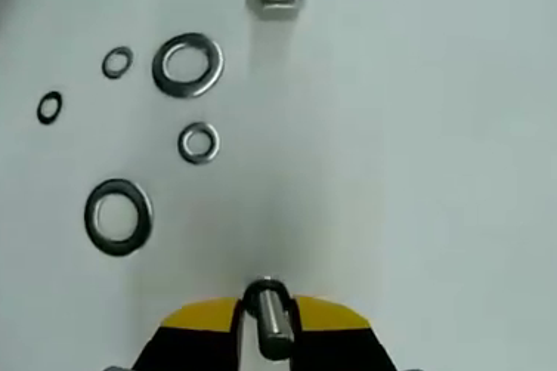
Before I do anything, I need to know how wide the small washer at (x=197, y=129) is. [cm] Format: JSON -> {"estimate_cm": 1.9}
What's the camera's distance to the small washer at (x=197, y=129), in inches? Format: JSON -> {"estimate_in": 5.6}
